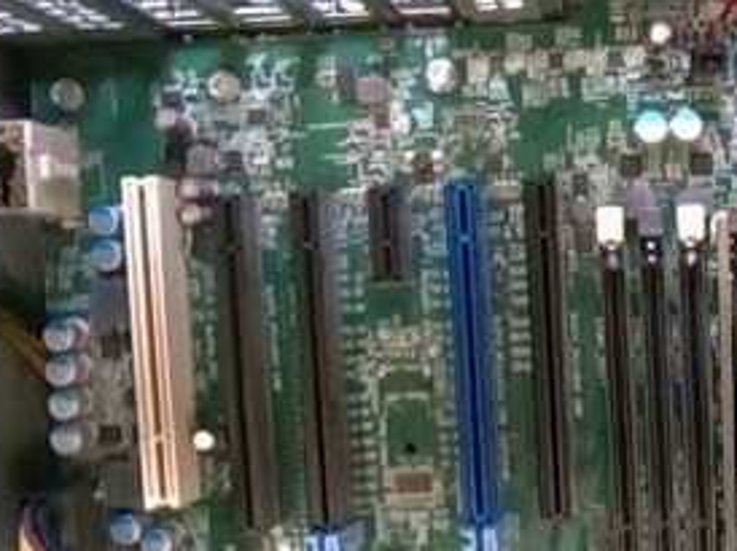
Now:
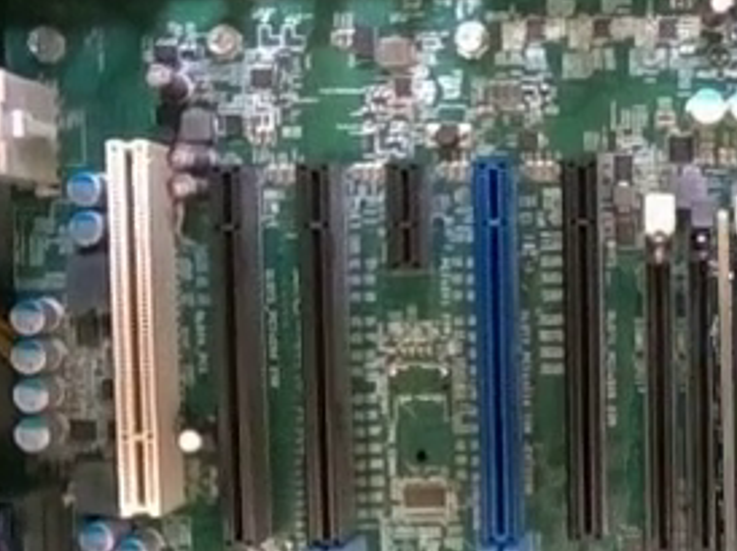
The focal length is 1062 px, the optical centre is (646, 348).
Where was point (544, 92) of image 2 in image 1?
[507, 120]
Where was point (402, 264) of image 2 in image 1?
[385, 277]
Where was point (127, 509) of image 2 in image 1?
[151, 502]
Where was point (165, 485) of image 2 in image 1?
[183, 480]
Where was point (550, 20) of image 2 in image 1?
[509, 55]
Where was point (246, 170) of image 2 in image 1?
[245, 198]
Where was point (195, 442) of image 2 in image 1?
[208, 441]
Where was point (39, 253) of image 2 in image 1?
[66, 279]
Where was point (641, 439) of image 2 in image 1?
[604, 427]
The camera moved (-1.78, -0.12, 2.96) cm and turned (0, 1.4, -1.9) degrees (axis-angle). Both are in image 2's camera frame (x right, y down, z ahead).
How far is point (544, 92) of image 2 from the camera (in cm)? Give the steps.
Match in image 1: (507, 120)
Lens distortion: small
Corrected for the turn = (507, 120) rotated by (0, -1.4, 1.9) degrees = (488, 114)
Parallax in x = 488 - 544 = -56 px
Pixels from centre = 488 - 646 = -158 px
Depth = (focal length × move right - pixels from centre × move ahead) / parallax = (1062 × (-1.78) - (-158) × 2.96) / (-56) = (-1890.36 - (-467.68)) / (-56) = -1422.68 / (-56) = 25.4 cm
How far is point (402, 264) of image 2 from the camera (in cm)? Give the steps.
Match in image 1: (385, 277)
Lens distortion: small
Corrected for the turn = (385, 277) rotated by (0, -1.4, 1.9) degrees = (360, 267)
Parallax in x = 360 - 402 = -42 px
Pixels from centre = 360 - 646 = -286 px
Depth = (focal length × move right - pixels from centre × move ahead) / parallax = (1062 × (-1.78) - (-286) × 2.96) / (-42) = (-1890.36 - (-846.56)) / (-42) = -1043.8 / (-42) = 24.9 cm
